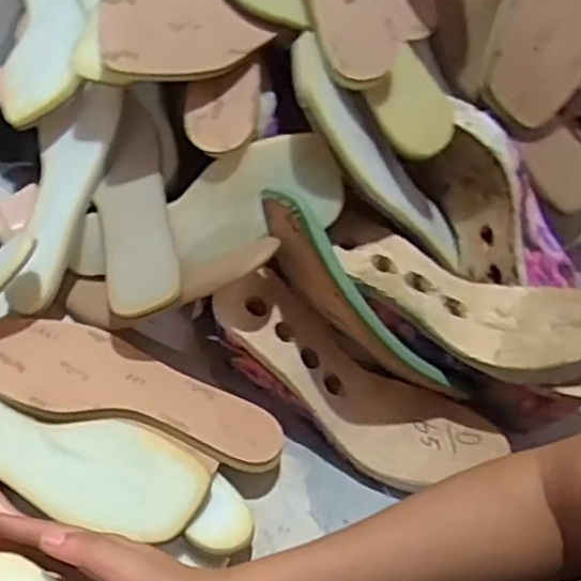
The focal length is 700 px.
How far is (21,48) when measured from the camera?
26.10 inches

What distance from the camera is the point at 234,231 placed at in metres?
0.556

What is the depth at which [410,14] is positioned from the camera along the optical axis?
0.557 meters

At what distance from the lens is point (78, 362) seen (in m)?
0.526

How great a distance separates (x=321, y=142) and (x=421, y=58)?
11.0cm

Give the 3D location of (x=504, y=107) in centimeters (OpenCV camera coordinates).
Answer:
(15.9, -13.6, 59.8)

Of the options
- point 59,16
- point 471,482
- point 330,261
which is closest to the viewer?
point 471,482

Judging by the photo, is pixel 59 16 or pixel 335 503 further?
pixel 59 16

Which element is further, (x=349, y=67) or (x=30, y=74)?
(x=30, y=74)

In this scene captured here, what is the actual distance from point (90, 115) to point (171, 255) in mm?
153

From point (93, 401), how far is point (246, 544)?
154 mm

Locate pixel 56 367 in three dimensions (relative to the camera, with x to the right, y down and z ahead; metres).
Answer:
(-0.179, 0.059, 0.515)

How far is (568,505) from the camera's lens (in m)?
0.378

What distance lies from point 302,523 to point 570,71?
1.313 ft

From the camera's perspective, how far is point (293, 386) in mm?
526

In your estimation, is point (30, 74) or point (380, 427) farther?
point (30, 74)

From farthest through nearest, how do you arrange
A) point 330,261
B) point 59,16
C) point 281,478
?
point 59,16, point 281,478, point 330,261

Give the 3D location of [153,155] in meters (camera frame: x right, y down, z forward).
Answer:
(-0.117, -0.112, 0.600)

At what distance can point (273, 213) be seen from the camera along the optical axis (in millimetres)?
504

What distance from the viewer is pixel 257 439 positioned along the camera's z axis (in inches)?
20.38

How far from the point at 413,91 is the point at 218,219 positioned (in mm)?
164

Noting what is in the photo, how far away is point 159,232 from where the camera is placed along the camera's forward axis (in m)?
0.540

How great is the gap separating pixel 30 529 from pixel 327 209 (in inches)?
11.86
